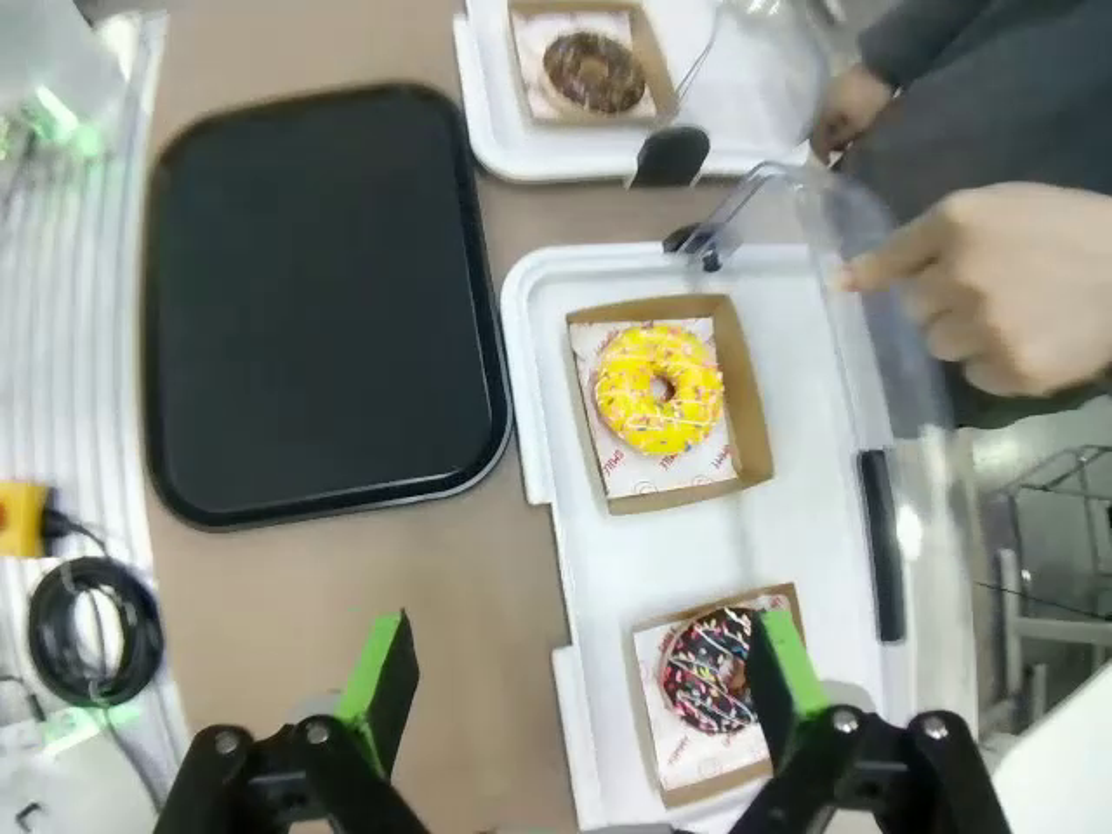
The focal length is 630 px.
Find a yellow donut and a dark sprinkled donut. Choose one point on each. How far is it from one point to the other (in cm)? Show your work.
Yellow donut: at (666, 424), depth ≈ 40.8 cm
Dark sprinkled donut: at (704, 685), depth ≈ 38.3 cm
Difference in the image plane ≈ 17.3 cm
Depth difference = 40.8 - 38.3 = 2.5 cm
Total distance = √(difference in the image plane² + depth difference²) = √(17.3² + 2.5²) = 17.5 cm
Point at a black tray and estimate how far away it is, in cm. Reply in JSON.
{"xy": [325, 374], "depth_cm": 41.3}
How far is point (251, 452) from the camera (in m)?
0.395
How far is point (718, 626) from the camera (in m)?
0.395
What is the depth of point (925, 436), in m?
0.280
